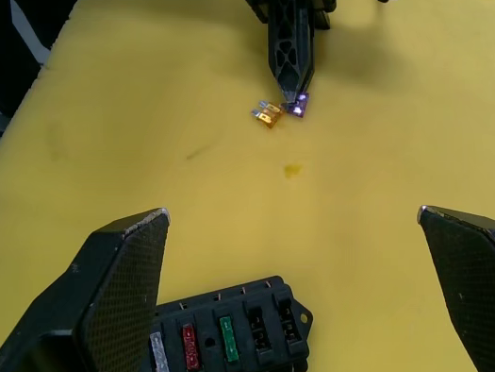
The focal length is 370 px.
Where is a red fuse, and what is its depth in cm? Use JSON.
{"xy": [191, 357], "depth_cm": 15.7}
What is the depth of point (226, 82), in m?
0.259
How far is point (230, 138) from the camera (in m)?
0.241
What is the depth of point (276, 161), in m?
0.238
